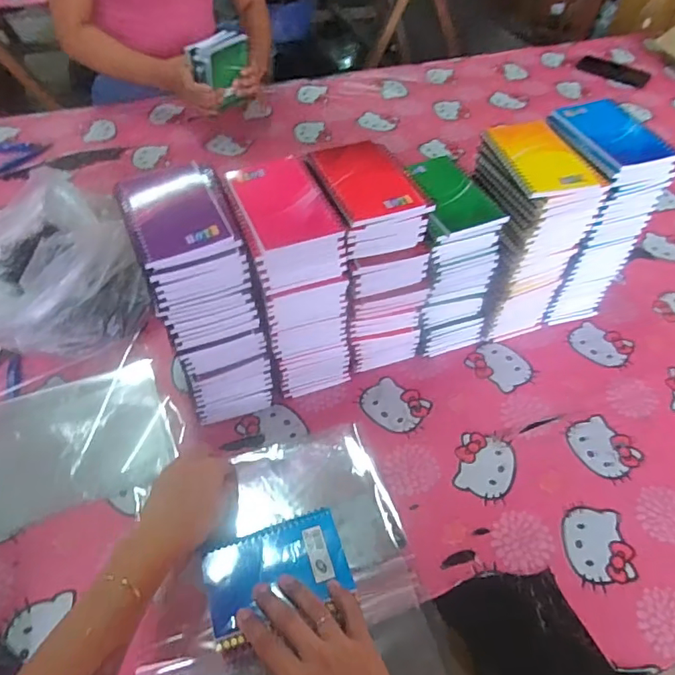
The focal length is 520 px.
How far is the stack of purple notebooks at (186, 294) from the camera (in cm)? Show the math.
Edges: (163, 171), (245, 413)
Real span: about 29.1 cm
Apparent span = sqrt((245 - 163)^2 + (413 - 171)^2) = 256 px
Distance = focal length * real span / apparent span = 520 * 29.1 / 256 = 59.1 cm
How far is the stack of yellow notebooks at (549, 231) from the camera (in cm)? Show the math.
Edges: (526, 122), (538, 329)
Real span: about 27.6 cm
Apparent span = sqrt((538 - 526)^2 + (329 - 122)^2) = 207 px
Distance = focal length * real span / apparent span = 520 * 27.6 / 207 = 69.3 cm
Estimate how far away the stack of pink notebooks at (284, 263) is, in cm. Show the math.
Edges: (272, 160), (336, 386)
Real span: about 27.8 cm
Apparent span = sqrt((336 - 272)^2 + (386 - 160)^2) = 235 px
Distance = focal length * real span / apparent span = 520 * 27.8 / 235 = 61.5 cm
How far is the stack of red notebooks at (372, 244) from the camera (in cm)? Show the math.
Edges: (359, 142), (407, 359)
Real span: about 27.4 cm
Apparent span = sqrt((407 - 359)^2 + (359 - 142)^2) = 222 px
Distance = focal length * real span / apparent span = 520 * 27.4 / 222 = 64.2 cm
